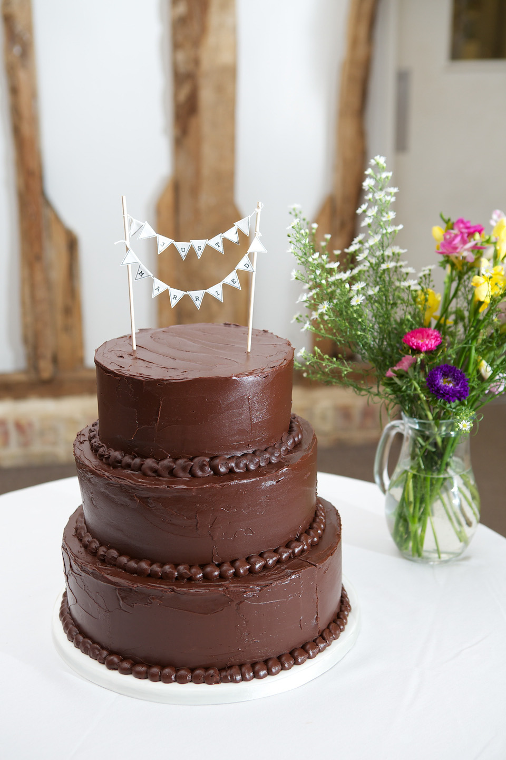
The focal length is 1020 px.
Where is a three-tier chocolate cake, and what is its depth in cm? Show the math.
Position in the image: (200, 513)
Endpoints: (187, 324), (212, 683)
Span in pixels = sqrt((212 - 187)^2 + (683 - 324)^2) = 360 px
Physical span ≈ 37.1 cm
Depth = focal length * physical span / span in pixels = 1020 * 37.1 / 360 = 105.1 cm
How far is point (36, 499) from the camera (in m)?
1.436
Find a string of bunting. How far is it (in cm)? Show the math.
Position in the image: (198, 250)
Endpoints: (123, 259), (265, 252)
Span in pixels = sqrt((265 - 123)^2 + (259 - 252)^2) = 142 px
Physical span ≈ 15.2 cm
Depth = focal length * physical span / span in pixels = 1020 * 15.2 / 142 = 109.2 cm
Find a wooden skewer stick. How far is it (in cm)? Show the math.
Position in the image: (129, 269)
Endpoints: (123, 195), (135, 350)
Span in pixels = sqrt((135 - 123)^2 + (350 - 195)^2) = 155 px
Physical span ≈ 16.7 cm
Depth = focal length * physical span / span in pixels = 1020 * 16.7 / 155 = 109.9 cm
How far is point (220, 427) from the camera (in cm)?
103.2
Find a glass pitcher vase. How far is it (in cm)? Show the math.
Position in the image: (428, 488)
Endpoints: (419, 420), (439, 561)
Span in pixels = sqrt((439 - 419)^2 + (561 - 420)^2) = 142 px
Physical span ≈ 17.2 cm
Depth = focal length * physical span / span in pixels = 1020 * 17.2 / 142 = 123.5 cm
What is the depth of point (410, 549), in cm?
125.8
